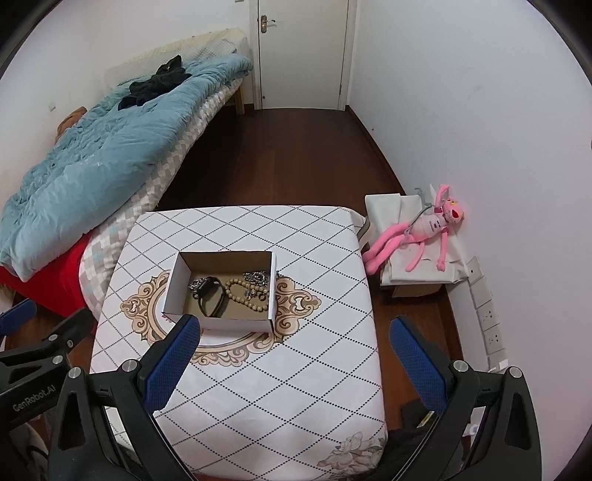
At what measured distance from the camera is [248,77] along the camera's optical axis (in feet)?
5.456

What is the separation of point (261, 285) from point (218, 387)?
0.651ft

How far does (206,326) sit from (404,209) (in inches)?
33.42

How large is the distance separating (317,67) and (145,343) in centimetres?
232.7

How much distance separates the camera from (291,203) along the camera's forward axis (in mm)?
1178

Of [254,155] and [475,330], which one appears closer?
[475,330]

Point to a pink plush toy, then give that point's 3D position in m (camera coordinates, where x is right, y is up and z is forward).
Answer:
(426,226), at (0.489, 0.093, 0.747)

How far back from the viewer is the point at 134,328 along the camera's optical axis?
0.346m

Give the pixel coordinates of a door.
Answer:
[303,52]

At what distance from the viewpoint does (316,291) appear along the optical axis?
1.344 ft

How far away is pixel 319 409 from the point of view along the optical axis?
0.289 metres

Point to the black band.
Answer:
(212, 296)

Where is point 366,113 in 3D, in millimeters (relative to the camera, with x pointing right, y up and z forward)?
(582, 1116, 1545)

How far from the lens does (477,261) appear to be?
1.971 ft

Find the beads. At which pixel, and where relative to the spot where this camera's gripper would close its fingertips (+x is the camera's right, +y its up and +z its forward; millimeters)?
(246,294), offset (-87, -41, 266)

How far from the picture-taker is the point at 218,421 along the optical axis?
26.9cm

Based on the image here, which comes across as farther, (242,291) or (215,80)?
(215,80)

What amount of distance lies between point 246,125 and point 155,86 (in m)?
0.915

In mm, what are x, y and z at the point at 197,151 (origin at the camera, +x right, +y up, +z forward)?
(-742, 757, 1503)

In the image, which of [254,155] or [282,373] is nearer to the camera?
[282,373]

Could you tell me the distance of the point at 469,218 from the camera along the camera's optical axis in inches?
25.03
